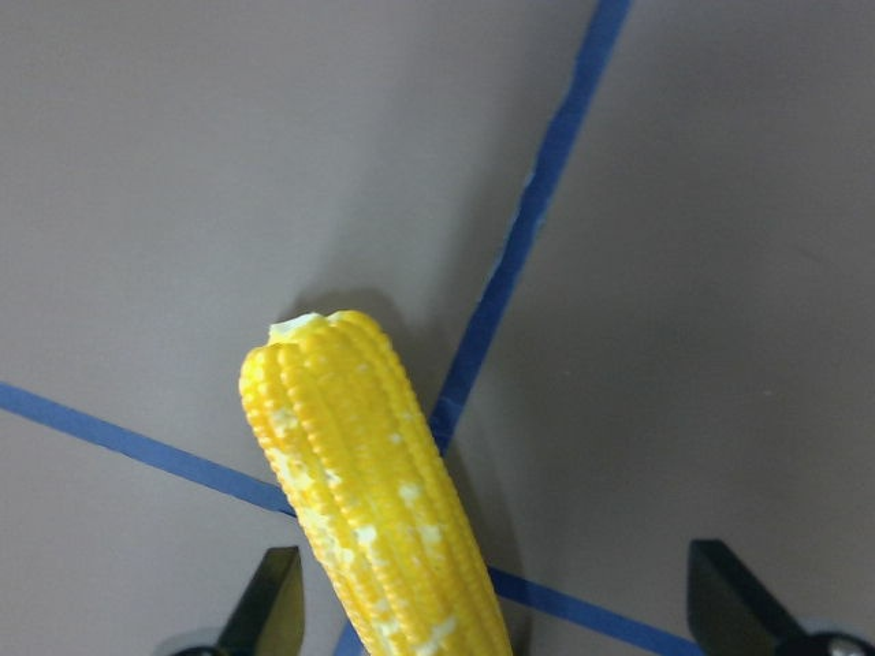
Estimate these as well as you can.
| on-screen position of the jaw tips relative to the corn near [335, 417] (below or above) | below |
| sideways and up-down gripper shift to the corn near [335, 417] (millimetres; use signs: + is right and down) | -42, -31 |
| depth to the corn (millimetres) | 176 |
